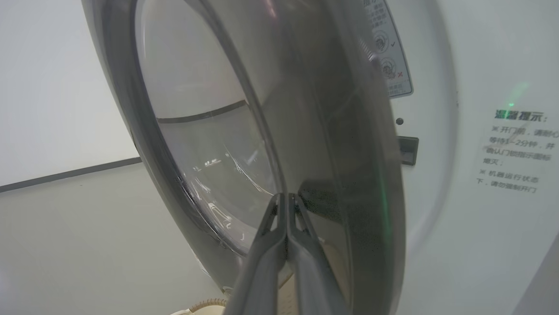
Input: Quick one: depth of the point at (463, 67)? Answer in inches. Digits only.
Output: 5.8
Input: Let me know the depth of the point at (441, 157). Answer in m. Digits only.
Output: 0.175
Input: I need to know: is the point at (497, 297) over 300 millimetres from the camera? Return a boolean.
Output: false
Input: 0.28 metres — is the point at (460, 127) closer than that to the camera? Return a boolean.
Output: true
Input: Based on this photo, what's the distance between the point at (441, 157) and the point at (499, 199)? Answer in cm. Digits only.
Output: 4.5
